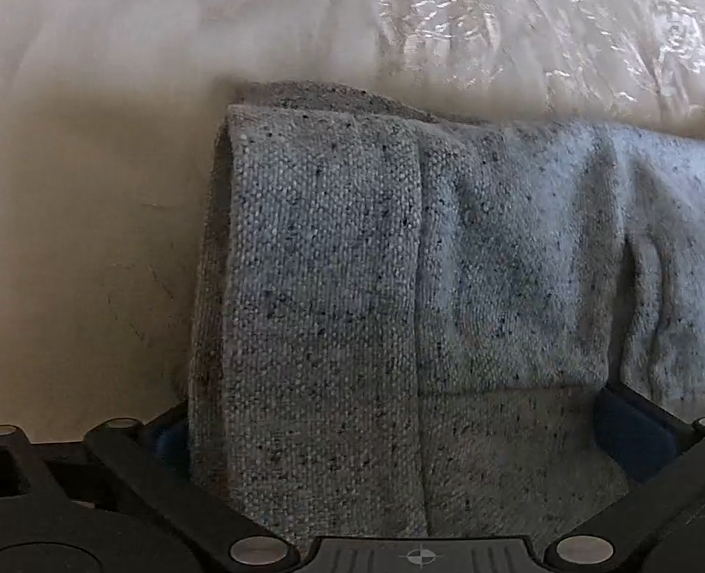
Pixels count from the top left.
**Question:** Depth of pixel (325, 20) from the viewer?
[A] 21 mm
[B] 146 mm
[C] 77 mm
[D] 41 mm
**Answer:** [B]

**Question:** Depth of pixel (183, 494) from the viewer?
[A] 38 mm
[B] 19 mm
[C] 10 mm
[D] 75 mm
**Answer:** [D]

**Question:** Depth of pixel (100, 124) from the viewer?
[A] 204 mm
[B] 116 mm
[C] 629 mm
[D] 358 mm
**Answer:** [B]

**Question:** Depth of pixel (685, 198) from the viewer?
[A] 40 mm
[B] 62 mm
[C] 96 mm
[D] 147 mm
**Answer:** [D]

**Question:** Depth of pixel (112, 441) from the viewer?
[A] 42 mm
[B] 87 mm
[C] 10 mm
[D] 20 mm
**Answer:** [B]

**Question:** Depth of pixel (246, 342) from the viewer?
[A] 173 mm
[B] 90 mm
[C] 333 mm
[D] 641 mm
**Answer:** [B]

